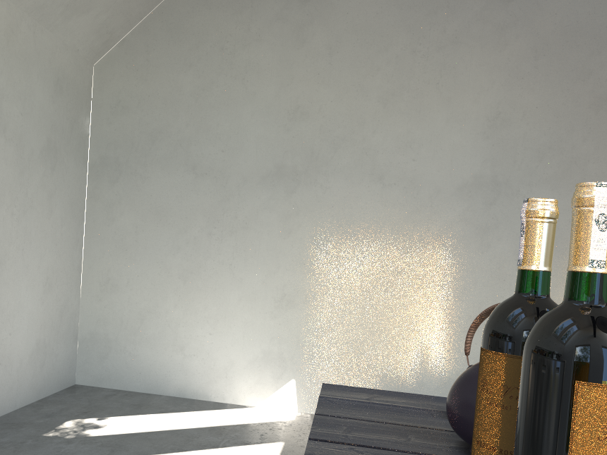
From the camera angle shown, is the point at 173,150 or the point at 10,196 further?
the point at 173,150

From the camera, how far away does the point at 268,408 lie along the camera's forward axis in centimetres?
424

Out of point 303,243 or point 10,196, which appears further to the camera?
point 303,243

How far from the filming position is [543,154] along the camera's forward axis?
4213 mm

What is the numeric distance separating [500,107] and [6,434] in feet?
11.8

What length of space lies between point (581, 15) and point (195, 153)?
262 cm

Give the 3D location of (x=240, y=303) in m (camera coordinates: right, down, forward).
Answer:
(-0.45, 0.54, 4.31)

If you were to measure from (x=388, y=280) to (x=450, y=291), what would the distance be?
1.33ft

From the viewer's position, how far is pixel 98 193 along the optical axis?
14.6 ft

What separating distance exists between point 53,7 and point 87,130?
37.9 inches

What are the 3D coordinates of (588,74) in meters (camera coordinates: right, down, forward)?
(1.78, -0.95, 4.22)

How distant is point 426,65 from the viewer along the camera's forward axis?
431 cm

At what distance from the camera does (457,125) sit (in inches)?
168

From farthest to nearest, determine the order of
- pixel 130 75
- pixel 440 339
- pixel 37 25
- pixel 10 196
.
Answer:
pixel 130 75, pixel 440 339, pixel 37 25, pixel 10 196

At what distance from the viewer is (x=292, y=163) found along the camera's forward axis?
4336mm

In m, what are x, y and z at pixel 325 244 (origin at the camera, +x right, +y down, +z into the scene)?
(0.15, 0.12, 4.28)

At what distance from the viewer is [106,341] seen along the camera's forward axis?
14.3 feet

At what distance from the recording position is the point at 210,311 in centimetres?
432

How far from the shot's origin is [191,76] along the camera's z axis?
443 cm

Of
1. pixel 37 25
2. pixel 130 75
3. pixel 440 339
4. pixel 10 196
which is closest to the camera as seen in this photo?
pixel 10 196

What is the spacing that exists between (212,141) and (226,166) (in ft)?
0.68

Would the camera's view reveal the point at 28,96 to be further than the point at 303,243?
No

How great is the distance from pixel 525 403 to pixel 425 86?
3.95m
